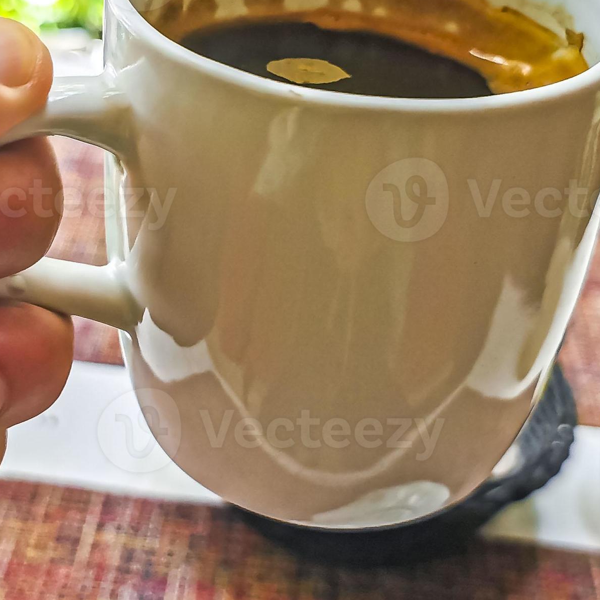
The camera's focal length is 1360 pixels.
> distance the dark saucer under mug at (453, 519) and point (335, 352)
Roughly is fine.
13 cm
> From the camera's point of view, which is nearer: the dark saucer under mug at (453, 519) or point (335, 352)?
point (335, 352)
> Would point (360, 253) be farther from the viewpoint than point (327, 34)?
no
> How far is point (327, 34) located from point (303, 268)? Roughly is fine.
12 cm
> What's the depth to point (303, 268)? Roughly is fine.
28 cm
